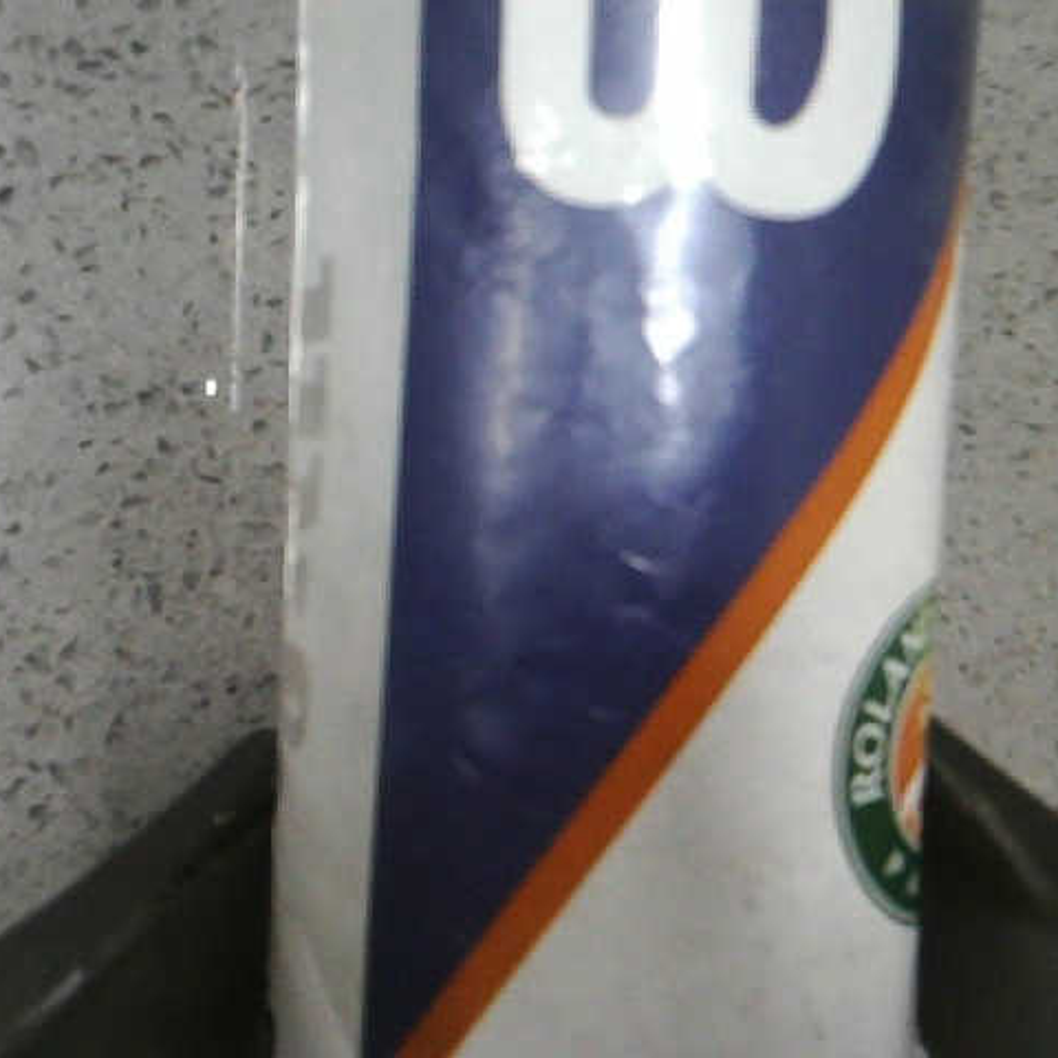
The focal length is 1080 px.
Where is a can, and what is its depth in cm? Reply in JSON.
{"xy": [627, 258], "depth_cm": 6.3}
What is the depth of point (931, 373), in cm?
7.1
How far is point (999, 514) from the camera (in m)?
0.207
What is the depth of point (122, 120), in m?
0.144
